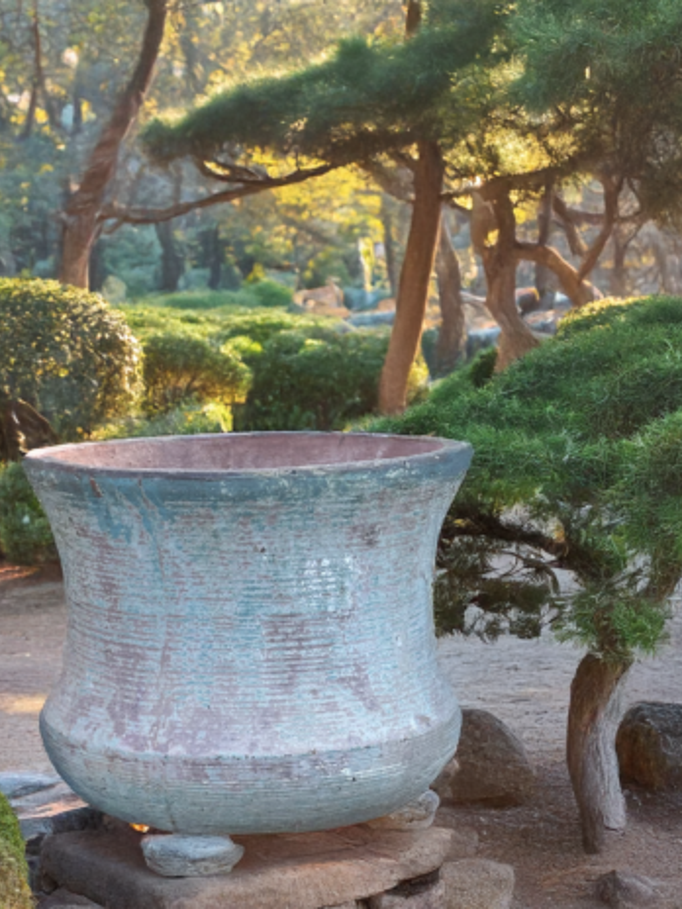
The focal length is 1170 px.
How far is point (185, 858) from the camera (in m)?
2.727
